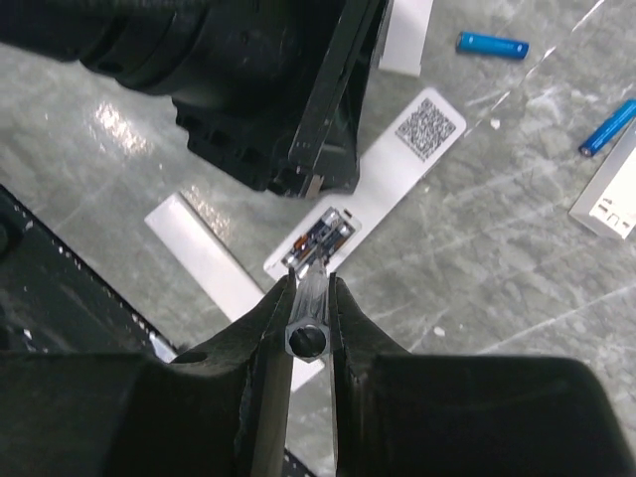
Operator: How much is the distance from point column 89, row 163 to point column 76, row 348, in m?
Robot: 0.123 m
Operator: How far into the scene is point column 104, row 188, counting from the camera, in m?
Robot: 0.251 m
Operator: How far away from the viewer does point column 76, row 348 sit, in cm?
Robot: 25.9 cm
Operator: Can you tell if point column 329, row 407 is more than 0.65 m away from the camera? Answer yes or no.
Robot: No
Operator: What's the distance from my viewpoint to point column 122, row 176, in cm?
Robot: 25.1 cm
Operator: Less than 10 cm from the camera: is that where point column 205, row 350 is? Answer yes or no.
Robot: Yes
